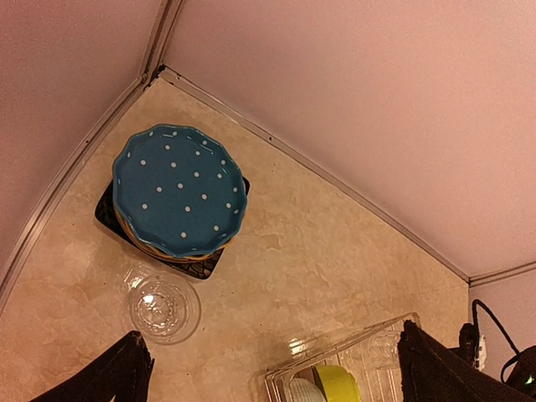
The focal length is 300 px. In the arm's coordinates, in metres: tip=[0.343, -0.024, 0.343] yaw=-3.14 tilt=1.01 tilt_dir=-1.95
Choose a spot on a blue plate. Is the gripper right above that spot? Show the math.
Blue plate: pixel (179, 193)
Going straight down, the gripper lands at: (147, 332)
Offset right in the image ≈ 0.017 m
Offset up in the image ≈ 0.189 m
Image right, in the arm's axes = (cos(yaw), sin(yaw)) = (cos(-3.14), sin(-3.14)) = (-1.000, -0.002)
Image up, in the arm's axes = (-sin(yaw), cos(yaw)) = (0.002, -1.000)
Move = offset right × image right + offset up × image up = 0.017 × (-1.000, -0.002) + 0.189 × (0.002, -1.000) = (-0.017, -0.189) m
New position = tip + move = (0.343, -0.024) + (-0.017, -0.189) = (0.326, -0.213) m
Length of the move = √((-0.017)² + (-0.189)²) = 0.190 m
Lined up (within 0.02 m)? 0.190 ≥ 0.02, so no
